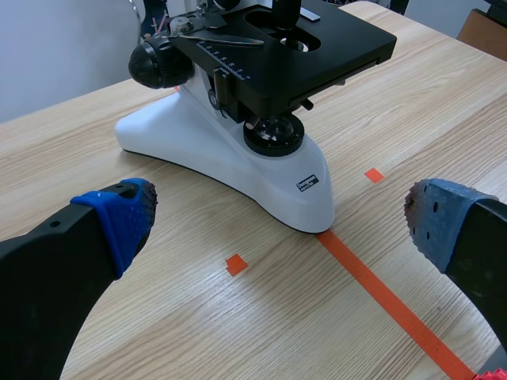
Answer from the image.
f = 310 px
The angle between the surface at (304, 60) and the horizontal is 3 degrees.
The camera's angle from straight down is 39 degrees.
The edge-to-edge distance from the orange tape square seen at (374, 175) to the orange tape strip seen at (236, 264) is 19.9cm.
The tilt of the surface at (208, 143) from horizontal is 29 degrees.
